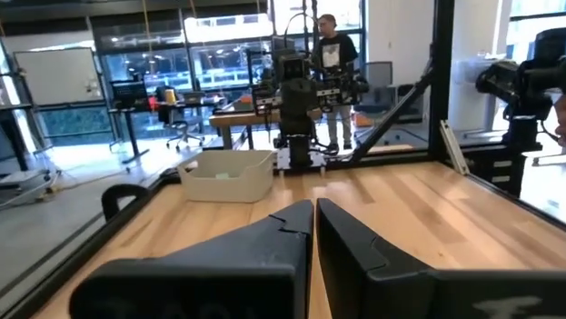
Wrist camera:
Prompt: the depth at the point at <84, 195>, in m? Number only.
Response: 3.130

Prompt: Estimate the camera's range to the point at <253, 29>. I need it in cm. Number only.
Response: 432.8

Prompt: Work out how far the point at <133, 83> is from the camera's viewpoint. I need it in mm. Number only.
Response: 4020

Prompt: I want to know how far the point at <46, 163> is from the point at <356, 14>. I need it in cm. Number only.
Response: 473.6

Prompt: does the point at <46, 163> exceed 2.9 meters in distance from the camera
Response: Yep.

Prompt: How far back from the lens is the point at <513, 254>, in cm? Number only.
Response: 38.4

